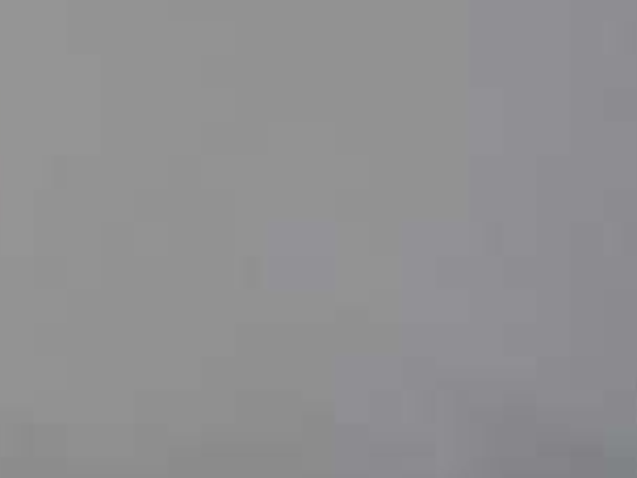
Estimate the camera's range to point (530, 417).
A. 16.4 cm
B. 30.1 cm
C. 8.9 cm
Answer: A
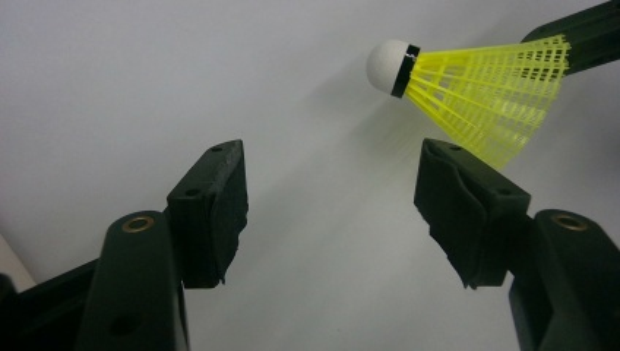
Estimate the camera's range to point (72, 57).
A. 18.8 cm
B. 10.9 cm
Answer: A
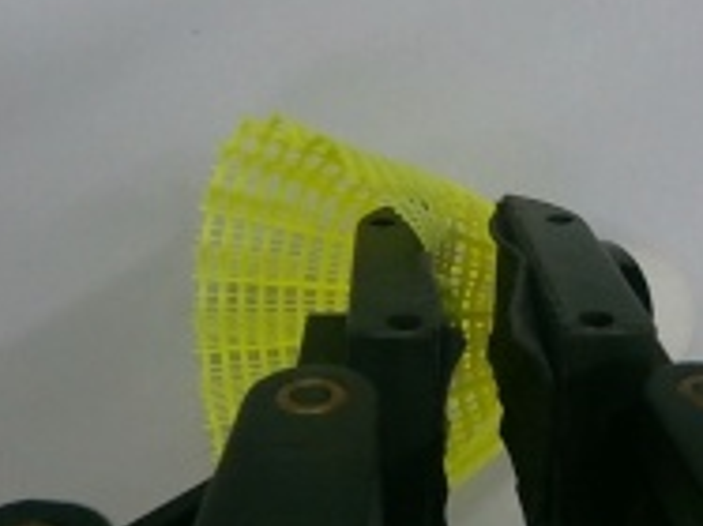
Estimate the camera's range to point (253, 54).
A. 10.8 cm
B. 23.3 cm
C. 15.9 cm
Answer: C
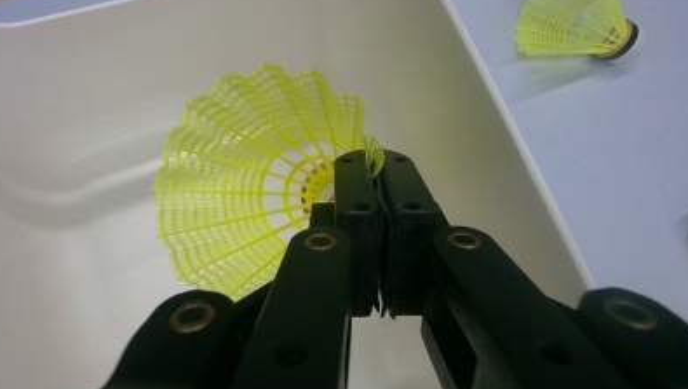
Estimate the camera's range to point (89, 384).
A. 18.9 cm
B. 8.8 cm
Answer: A
